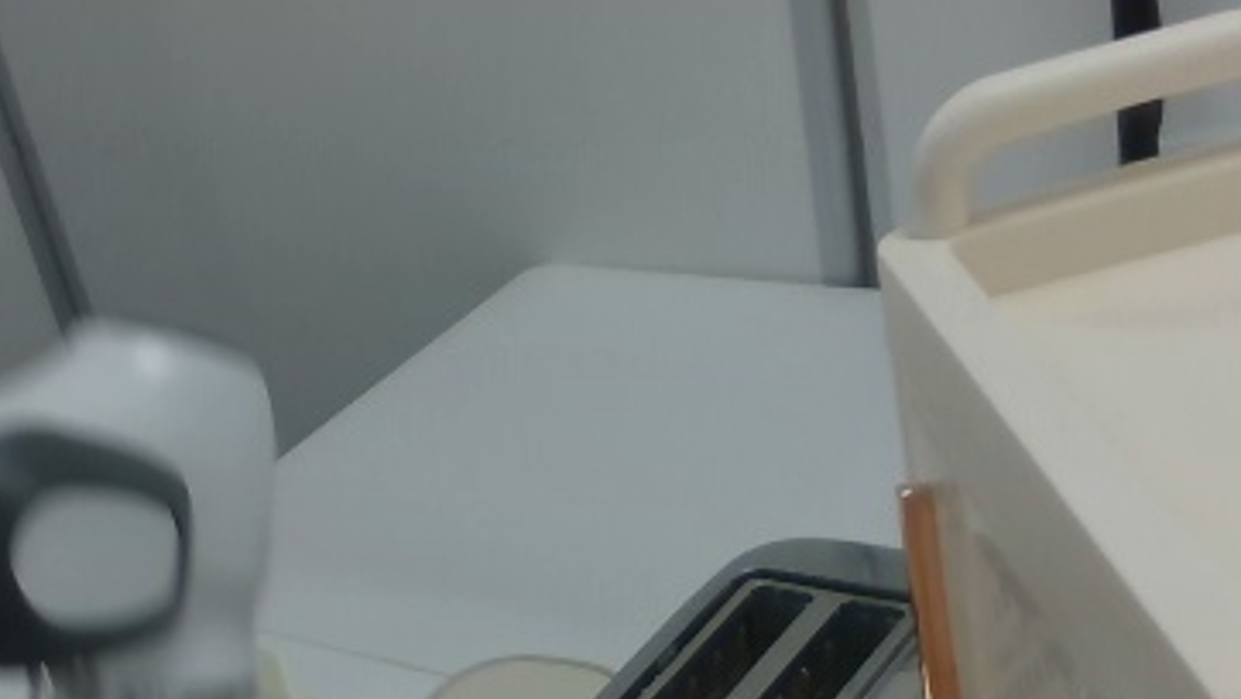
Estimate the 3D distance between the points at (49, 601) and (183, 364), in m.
0.11
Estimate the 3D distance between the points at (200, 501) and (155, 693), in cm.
7.2
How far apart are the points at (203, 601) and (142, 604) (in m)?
0.05
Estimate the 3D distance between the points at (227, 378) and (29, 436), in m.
0.10
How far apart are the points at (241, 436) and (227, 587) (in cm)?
5.6
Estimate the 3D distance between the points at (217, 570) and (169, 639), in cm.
3.1
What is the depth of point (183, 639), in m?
0.77
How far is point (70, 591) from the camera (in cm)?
70.0
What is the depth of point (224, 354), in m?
0.77
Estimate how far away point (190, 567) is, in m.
0.76
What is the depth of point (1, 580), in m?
0.68
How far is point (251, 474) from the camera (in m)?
0.78
